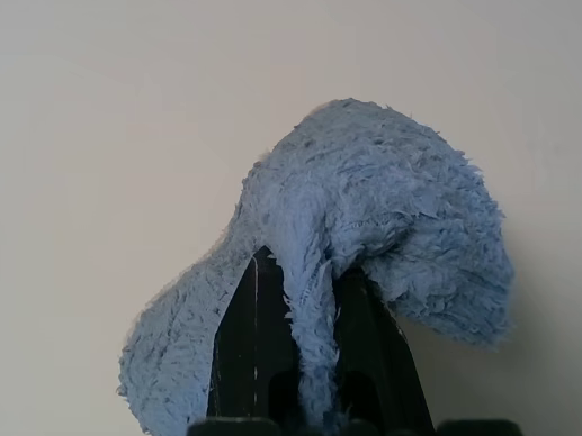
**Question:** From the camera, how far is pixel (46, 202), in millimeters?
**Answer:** The depth is 238 millimeters.

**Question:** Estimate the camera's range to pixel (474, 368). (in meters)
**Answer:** Roughly 0.191 meters.

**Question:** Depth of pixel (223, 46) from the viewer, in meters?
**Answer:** Depth: 0.263 meters.

